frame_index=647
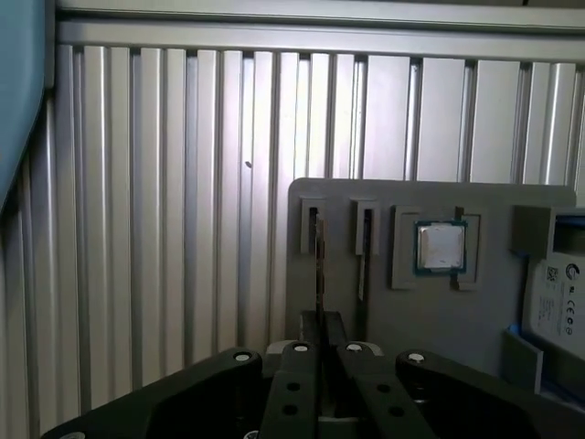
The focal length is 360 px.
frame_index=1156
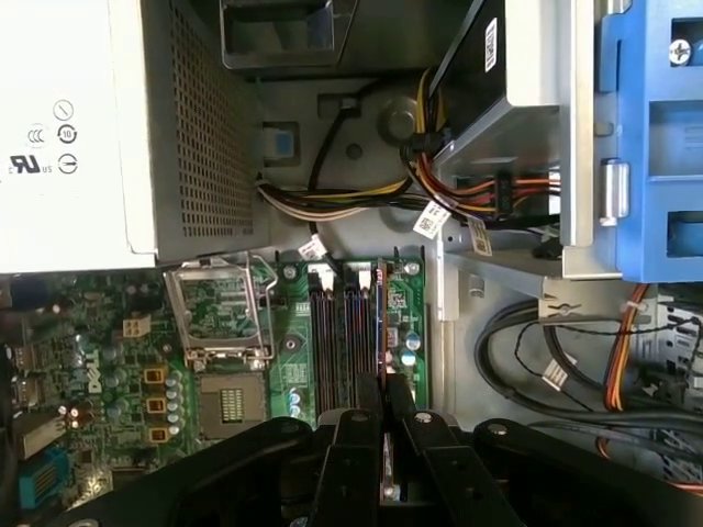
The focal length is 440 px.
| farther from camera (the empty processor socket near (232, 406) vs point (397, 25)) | the empty processor socket near (232, 406) |
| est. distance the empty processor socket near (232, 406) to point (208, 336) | 4.6 centimeters |
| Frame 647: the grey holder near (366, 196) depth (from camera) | 25.2 centimeters |
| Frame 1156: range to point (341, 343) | 25.6 centimeters |
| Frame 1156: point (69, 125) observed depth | 11.1 centimeters |
